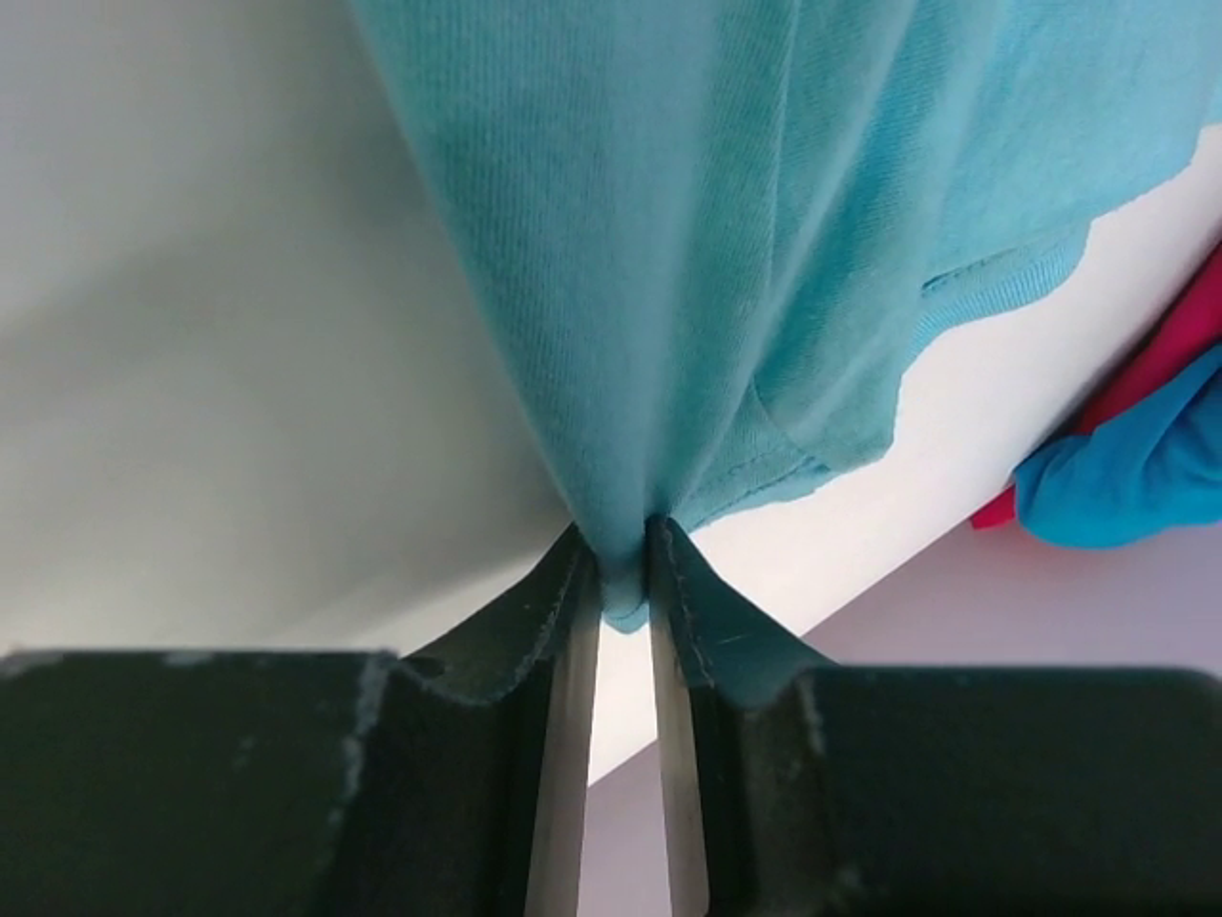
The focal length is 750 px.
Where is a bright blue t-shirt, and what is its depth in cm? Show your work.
Location: (1127, 478)
Edges: (1113, 421), (1176, 526)
Size in pixels = sqrt((1176 - 1113)^2 + (526 - 421)^2) = 122 px
True size ≈ 4.7 cm
Depth = focal length * true size / size in pixels = 750 * 4.7 / 122 = 28.9 cm
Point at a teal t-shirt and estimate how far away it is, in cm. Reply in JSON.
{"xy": [726, 230], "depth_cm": 10.6}
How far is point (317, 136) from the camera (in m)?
0.074
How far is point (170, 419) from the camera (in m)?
0.085
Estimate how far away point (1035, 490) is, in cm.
32.7
